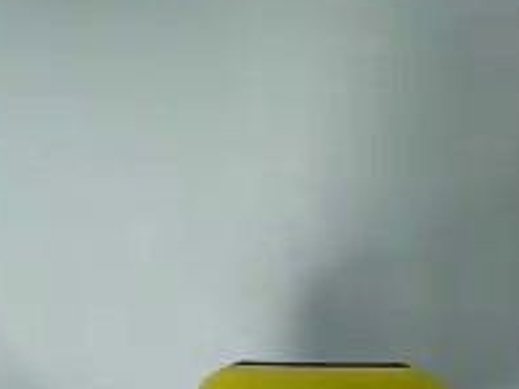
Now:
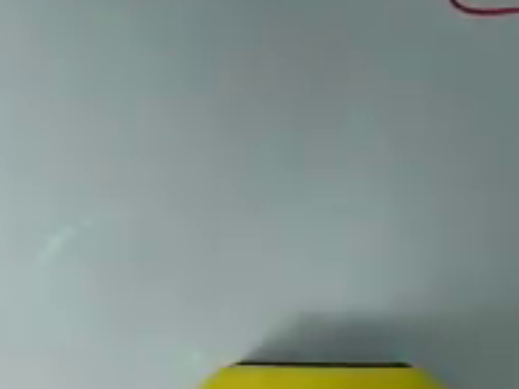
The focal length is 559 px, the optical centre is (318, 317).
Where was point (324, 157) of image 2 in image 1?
out of view
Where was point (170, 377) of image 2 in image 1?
out of view
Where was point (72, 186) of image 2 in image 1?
[485, 67]
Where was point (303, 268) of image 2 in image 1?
out of view
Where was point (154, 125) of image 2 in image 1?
out of view
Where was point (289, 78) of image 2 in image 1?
out of view
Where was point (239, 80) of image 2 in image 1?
out of view
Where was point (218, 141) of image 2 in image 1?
out of view
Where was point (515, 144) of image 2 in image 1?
out of view
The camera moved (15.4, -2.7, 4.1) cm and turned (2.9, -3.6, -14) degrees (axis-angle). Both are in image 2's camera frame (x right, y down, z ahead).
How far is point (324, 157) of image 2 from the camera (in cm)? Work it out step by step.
In image 1: out of view, so can't triangulate
Depth ≈ 13.1 cm
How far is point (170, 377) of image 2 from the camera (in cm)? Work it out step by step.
In image 1: out of view, so can't triangulate
Depth ≈ 13.1 cm
